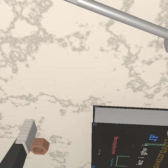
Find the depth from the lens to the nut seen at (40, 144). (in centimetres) About 22.6 cm.
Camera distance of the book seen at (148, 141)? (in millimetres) The camera is 184 mm from the book seen at (148, 141).
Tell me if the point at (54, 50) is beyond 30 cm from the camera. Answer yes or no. No.
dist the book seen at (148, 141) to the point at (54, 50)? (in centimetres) Looks like 12.0 cm.
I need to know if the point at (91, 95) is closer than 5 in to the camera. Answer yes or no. No.
